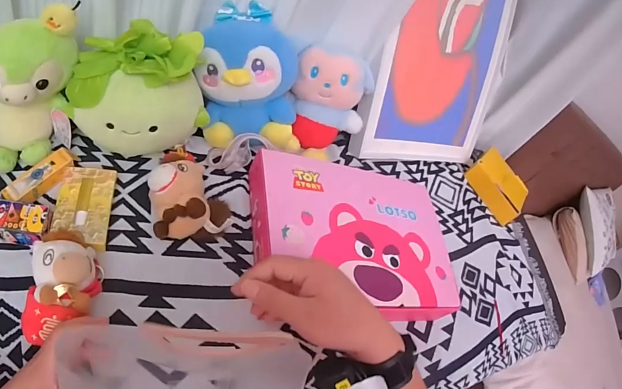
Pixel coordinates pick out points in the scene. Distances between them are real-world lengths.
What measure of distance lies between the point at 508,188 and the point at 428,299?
1.932 feet

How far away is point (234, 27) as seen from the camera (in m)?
0.485

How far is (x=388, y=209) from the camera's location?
1.837ft

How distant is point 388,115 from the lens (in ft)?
2.287

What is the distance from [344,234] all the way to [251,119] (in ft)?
0.740

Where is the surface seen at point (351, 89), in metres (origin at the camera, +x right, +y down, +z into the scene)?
(0.071, -0.180, 0.590)

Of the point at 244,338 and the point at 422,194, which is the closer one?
the point at 244,338

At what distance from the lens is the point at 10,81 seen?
0.294 m

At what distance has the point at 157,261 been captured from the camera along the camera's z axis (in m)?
0.417

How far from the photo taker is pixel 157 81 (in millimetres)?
386

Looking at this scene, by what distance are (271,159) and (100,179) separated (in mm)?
241

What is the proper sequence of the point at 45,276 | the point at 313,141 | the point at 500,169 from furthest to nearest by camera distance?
the point at 500,169
the point at 313,141
the point at 45,276

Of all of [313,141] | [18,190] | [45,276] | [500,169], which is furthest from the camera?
[500,169]

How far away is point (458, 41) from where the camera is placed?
0.703m

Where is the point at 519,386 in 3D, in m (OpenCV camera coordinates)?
(0.759, 0.611, 0.963)

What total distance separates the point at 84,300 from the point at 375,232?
0.394 meters

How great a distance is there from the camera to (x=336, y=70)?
0.558 m

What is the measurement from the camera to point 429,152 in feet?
2.712

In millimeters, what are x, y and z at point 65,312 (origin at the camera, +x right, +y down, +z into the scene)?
(-253, 113, 291)

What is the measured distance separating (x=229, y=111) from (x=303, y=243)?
0.238 m

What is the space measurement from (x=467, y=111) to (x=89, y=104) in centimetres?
81.0

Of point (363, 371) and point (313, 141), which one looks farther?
point (313, 141)
